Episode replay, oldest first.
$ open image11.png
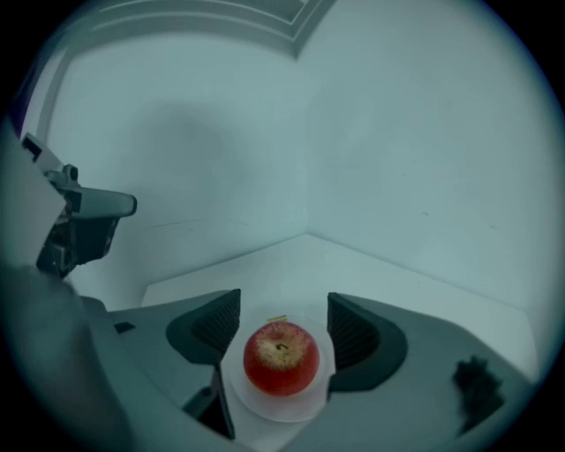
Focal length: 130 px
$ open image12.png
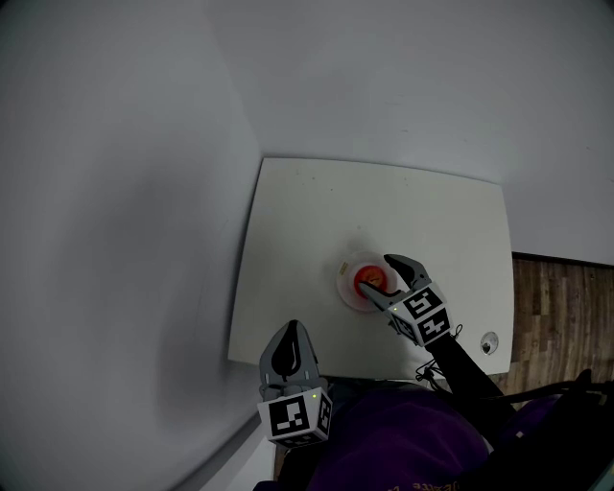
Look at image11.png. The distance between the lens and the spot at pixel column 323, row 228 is 51.6 cm.
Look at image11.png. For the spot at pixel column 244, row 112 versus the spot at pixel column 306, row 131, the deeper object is the spot at pixel column 306, row 131.
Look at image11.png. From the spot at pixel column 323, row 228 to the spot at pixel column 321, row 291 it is 29.6 cm.
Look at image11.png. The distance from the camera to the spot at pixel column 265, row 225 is 48.8 cm.
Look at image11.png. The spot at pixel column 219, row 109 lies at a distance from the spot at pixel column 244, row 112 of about 8.4 cm.
